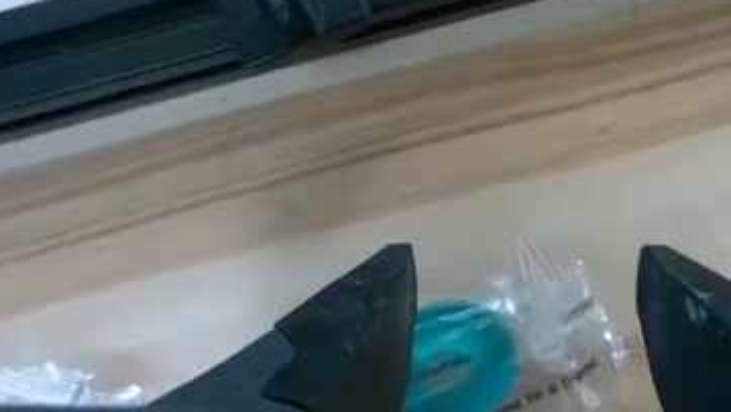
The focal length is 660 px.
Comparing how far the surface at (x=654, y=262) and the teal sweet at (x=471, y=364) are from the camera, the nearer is the surface at (x=654, y=262).
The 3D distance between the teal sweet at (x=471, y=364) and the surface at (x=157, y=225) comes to 3 inches.
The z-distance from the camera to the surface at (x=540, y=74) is 6 inches.
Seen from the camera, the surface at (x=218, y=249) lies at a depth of 6 inches.
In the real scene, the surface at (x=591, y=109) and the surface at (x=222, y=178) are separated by 3 inches, point to point.
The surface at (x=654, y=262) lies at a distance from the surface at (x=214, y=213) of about 4 inches.
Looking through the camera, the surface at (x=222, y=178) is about 6 inches away.
